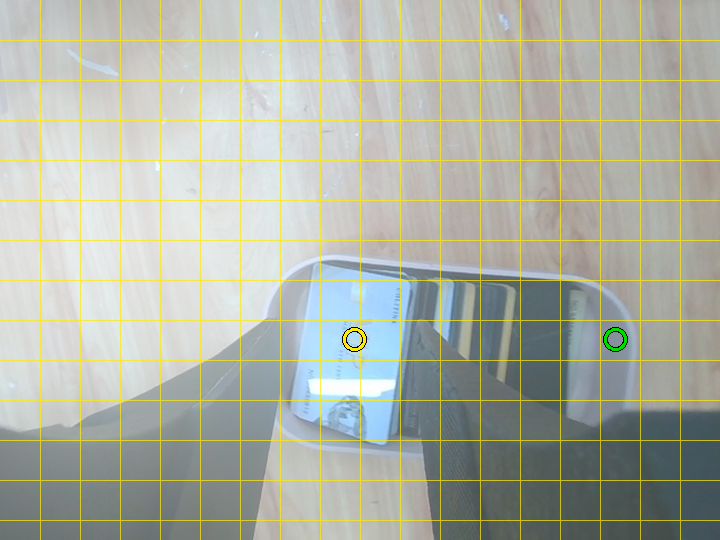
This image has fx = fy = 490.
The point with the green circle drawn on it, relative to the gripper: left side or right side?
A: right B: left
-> A: right
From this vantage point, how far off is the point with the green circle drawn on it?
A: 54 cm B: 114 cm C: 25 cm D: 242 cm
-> C: 25 cm
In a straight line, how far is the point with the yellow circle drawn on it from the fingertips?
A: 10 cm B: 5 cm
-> A: 10 cm
